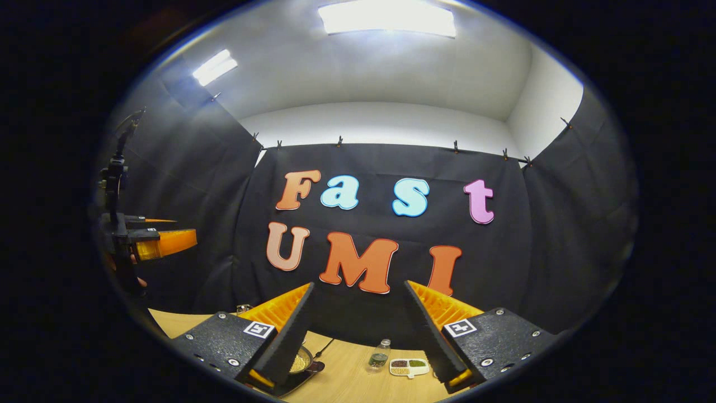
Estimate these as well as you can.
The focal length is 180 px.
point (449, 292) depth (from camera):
22.9 in.
